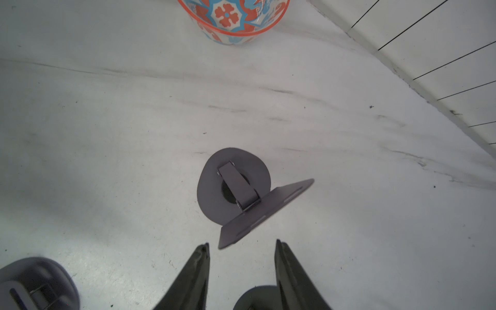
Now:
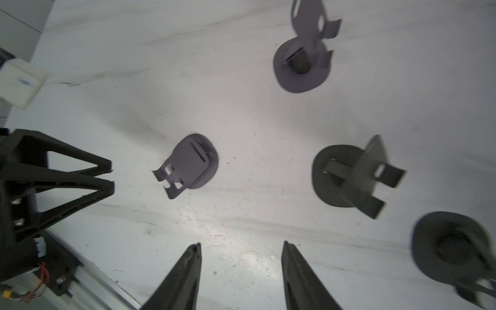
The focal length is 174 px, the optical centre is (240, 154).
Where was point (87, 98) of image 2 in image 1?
out of view
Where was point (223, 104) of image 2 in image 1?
[103, 201]
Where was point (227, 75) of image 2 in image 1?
[121, 153]
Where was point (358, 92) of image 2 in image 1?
[291, 217]
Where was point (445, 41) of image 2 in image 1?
[364, 179]
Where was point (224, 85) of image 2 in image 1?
[111, 168]
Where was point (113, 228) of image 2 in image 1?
out of view
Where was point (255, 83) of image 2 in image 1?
[165, 178]
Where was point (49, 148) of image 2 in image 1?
moved
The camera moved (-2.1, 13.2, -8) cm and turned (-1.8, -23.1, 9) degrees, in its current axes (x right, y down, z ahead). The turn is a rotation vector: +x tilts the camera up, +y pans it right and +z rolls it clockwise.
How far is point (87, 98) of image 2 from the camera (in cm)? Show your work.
Same point in image 1: out of view, so can't triangulate
Depth ≈ 35.7 cm
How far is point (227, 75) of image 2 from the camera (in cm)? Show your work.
Same point in image 1: (121, 153)
Lens distortion: small, but non-square pixels can throw off triangulation
Depth ≈ 29.6 cm
